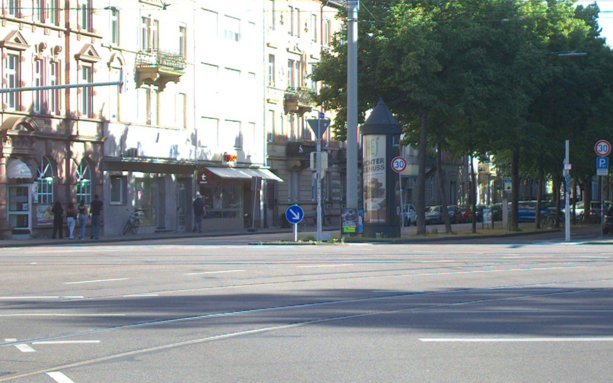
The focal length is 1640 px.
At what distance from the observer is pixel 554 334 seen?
16.2m

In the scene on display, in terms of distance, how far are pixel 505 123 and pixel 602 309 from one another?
59.4m

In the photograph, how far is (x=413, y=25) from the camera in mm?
65824

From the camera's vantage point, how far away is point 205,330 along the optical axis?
16.4 meters

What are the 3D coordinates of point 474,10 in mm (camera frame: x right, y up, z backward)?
(7268, 7776, -70669)

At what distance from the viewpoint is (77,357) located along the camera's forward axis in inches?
542

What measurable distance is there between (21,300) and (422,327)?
614 centimetres

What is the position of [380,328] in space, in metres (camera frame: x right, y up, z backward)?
(0.76, -1.39, -16.68)

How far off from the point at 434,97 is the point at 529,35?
5.45 m

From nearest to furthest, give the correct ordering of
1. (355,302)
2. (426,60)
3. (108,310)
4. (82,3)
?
(108,310)
(355,302)
(426,60)
(82,3)

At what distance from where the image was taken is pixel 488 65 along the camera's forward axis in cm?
6765

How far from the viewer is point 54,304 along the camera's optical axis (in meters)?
19.7

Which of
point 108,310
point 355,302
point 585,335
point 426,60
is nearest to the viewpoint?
point 585,335

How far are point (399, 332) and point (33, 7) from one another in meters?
54.5

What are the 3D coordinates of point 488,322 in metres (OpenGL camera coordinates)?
(1.94, -1.40, -17.47)

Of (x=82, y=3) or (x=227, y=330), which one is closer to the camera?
(x=227, y=330)

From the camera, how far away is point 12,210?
6656 cm

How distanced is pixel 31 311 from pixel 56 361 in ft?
18.4

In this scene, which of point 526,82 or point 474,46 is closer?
point 474,46

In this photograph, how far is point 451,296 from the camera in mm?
21252

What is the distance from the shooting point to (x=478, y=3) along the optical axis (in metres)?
66.8

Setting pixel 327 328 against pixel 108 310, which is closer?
pixel 327 328

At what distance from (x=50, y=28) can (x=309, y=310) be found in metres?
52.5
